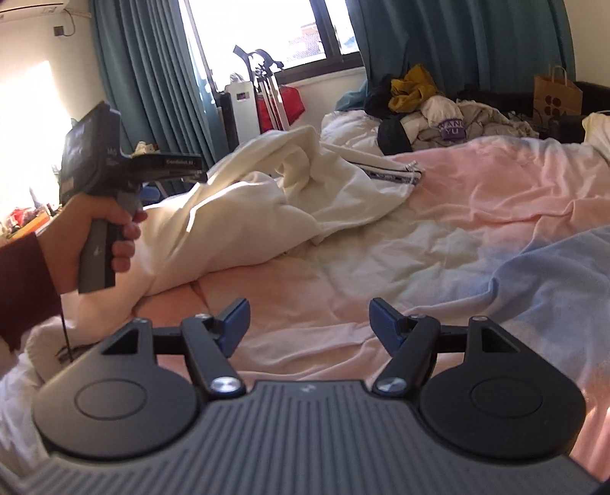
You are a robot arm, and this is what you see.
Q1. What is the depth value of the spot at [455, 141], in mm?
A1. That's 923 mm.

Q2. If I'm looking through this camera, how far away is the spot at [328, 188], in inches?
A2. 19.8 in, roughly.

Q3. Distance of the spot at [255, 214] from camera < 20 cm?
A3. no

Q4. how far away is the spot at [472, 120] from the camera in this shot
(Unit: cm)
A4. The camera is 89.1 cm from the spot at [472, 120].

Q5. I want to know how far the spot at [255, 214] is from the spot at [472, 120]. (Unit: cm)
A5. Roughly 97.2 cm in a straight line.

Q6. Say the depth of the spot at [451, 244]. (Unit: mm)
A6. The camera is 330 mm from the spot at [451, 244].

